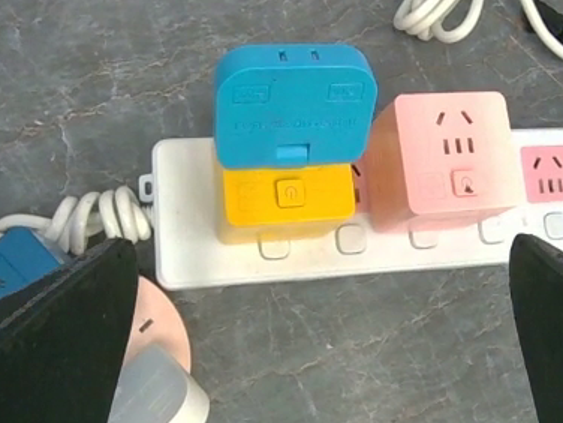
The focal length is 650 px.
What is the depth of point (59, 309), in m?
0.106
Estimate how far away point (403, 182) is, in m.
0.305
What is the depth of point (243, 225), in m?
0.283
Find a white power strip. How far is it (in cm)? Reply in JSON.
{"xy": [186, 239], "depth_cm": 33.3}
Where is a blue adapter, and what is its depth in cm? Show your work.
Location: (294, 104)
Edge pixels: (216, 106), (373, 106)
Size in the image = 373 − 216 = 157 px
Physical size ≈ 6.4 cm
Depth = focal length × physical size ÷ size in the image = 650 × 6.4 ÷ 157 = 26.5 cm
